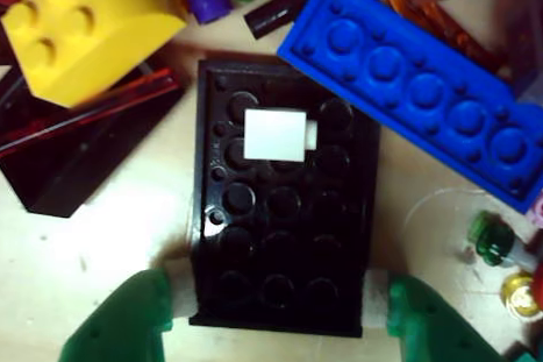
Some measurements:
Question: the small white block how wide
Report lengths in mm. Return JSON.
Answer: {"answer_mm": 15}

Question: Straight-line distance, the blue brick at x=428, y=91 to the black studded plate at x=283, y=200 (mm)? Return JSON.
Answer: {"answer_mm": 39}

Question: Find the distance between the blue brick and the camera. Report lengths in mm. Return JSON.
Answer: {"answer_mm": 85}

